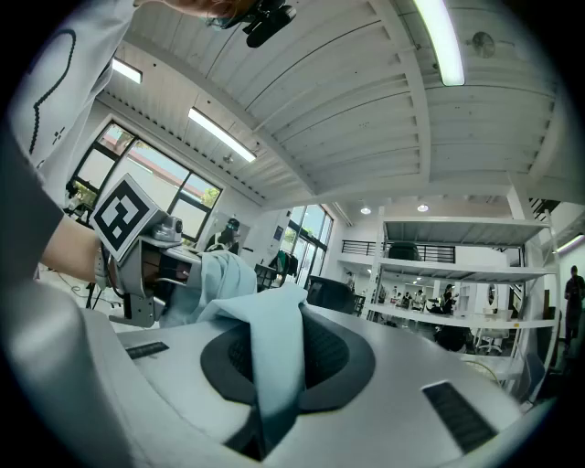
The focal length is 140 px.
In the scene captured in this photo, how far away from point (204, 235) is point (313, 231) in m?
4.157

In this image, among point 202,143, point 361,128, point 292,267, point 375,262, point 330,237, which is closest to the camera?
point 375,262

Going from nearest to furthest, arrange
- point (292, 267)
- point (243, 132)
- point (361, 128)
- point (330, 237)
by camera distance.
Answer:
point (361, 128) < point (243, 132) < point (292, 267) < point (330, 237)

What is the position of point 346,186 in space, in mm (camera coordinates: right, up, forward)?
(1002, 873, 2361)

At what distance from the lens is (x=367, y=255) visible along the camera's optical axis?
6.255m

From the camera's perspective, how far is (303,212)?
544.9cm

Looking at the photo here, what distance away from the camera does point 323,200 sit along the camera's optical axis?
276.2 cm

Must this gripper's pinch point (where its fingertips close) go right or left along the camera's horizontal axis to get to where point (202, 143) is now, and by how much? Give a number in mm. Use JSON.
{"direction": "left", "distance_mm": 1850}

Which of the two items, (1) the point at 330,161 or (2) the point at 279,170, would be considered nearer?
(1) the point at 330,161

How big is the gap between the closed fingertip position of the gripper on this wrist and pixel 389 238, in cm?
192.3

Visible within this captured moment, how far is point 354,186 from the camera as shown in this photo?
225.2 centimetres

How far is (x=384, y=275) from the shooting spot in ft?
5.120

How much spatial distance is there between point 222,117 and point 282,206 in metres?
2.346

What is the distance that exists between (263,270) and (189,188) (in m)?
3.052

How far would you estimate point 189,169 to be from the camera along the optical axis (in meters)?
2.794

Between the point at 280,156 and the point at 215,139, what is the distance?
138.6 centimetres

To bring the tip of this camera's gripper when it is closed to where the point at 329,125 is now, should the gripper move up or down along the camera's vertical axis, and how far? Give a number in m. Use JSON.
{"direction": "up", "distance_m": 1.434}

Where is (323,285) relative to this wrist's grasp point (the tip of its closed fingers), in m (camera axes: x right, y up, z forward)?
(0.170, -0.222, 0.587)

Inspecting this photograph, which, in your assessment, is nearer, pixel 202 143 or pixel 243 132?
pixel 243 132

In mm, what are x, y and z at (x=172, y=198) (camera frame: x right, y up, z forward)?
(-2819, 820, 2599)

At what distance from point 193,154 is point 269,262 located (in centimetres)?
366.5

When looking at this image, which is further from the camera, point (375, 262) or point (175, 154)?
point (175, 154)

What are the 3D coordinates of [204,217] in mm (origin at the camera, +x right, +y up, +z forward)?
(-2248, 424, 3178)

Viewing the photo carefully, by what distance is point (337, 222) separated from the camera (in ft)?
22.121

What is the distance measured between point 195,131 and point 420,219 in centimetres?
368.0

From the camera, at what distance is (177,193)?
2.680 meters

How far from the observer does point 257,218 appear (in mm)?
4002
